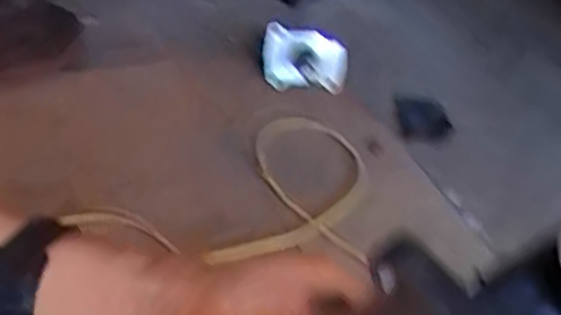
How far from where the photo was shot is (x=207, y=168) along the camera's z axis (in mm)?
1055

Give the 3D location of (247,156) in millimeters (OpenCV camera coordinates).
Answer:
(-50, -1, 1027)

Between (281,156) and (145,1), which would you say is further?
(145,1)

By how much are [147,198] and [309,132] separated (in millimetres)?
276

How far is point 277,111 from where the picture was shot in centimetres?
108.8

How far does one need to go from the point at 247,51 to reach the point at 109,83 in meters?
0.255

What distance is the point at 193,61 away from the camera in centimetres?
124.4

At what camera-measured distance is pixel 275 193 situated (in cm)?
94.4

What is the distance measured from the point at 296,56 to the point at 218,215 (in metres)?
0.322

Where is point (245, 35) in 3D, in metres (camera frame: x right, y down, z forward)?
(-0.066, -0.229, 1.259)

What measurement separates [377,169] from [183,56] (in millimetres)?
460

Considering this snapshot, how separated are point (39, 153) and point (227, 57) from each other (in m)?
0.372

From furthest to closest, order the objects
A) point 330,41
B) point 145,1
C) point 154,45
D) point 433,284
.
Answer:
point 145,1
point 154,45
point 330,41
point 433,284

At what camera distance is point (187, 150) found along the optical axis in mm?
1100

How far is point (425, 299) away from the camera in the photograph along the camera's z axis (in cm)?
23.5

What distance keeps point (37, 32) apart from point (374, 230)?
68.5cm

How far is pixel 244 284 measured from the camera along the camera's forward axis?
1.138ft

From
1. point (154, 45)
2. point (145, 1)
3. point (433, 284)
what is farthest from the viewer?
point (145, 1)

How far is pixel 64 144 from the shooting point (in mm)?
1115

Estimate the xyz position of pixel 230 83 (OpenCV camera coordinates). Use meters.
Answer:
(-0.088, -0.131, 1.182)

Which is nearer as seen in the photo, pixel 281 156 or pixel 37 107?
pixel 281 156

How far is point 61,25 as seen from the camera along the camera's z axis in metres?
1.194

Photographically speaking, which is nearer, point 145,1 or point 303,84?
point 303,84
